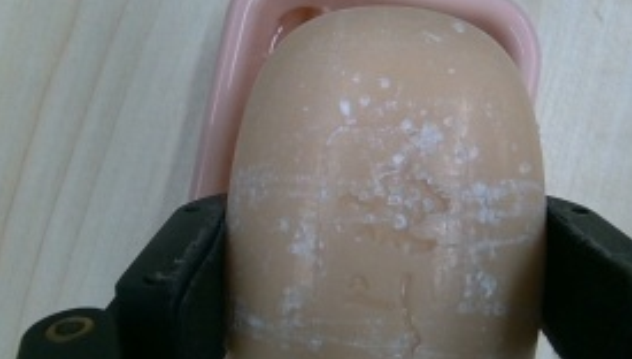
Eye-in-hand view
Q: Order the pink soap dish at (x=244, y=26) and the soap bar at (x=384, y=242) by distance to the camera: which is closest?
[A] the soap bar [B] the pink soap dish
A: A
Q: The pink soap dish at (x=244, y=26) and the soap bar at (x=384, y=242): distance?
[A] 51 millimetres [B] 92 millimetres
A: B
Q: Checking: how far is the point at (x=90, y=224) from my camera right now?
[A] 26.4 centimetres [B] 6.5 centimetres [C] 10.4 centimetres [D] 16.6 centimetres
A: D
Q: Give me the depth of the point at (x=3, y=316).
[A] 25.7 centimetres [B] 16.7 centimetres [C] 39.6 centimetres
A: B
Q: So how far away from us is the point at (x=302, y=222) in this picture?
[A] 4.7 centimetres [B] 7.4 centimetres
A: B
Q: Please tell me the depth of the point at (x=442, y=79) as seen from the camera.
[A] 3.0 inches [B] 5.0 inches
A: A
